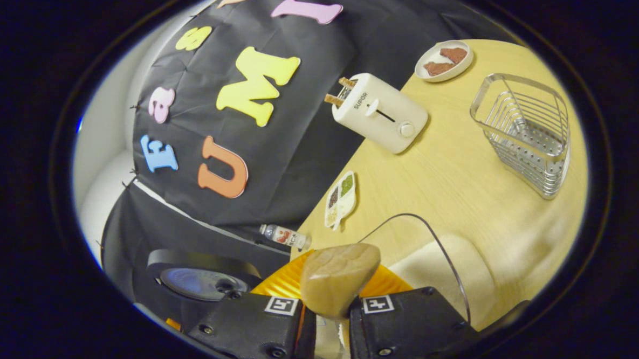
range to the toaster (centimeters) = 27.5
range to the point at x=372, y=125 (centimeters) = 29.7
pixel of the worktop = x=456, y=173
